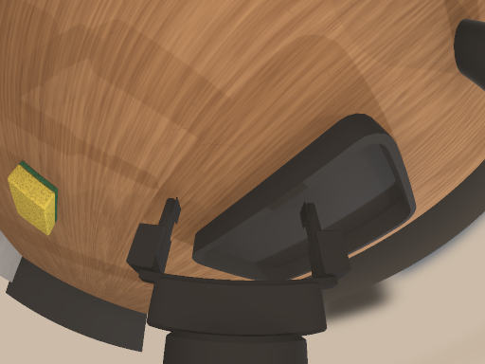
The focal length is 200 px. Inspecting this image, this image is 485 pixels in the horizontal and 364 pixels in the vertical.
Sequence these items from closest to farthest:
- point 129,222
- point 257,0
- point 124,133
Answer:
point 257,0 < point 124,133 < point 129,222

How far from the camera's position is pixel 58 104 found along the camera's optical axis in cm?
9.0

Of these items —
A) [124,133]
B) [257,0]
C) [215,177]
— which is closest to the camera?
[257,0]

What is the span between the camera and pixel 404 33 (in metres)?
0.063

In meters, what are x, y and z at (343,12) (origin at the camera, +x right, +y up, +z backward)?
(0.051, 0.085, -0.064)

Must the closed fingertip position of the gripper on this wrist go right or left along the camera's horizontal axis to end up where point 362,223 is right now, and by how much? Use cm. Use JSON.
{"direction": "right", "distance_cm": 13.3}

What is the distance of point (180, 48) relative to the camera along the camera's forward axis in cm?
8.0

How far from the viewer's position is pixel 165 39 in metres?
0.076

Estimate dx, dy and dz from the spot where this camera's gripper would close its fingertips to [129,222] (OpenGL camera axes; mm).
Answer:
(-120, -25, -38)

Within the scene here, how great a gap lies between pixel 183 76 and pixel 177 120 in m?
0.027

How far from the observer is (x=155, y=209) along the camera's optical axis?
0.555 feet

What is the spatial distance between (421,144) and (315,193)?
106mm

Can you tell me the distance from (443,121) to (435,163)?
5.0cm

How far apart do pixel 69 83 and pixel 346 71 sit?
0.171m

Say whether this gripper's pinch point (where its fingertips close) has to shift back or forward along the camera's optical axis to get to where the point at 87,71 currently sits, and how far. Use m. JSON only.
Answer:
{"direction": "back", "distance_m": 0.067}

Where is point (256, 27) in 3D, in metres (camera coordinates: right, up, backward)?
(0.007, 0.074, -0.074)

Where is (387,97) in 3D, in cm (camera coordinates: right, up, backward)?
(9.3, 5.4, -9.4)

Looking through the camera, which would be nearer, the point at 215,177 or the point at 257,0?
the point at 257,0

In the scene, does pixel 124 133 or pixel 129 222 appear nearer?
pixel 124 133

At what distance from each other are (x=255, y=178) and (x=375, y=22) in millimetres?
130

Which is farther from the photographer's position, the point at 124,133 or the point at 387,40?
the point at 124,133

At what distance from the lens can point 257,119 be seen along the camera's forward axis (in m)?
0.110

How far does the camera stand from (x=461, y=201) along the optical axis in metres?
1.325

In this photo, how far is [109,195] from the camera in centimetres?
15.6

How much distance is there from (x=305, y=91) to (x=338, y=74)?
2.2cm

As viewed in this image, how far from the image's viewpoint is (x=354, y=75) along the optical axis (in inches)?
3.46

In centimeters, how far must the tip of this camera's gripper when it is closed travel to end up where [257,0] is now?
13.3
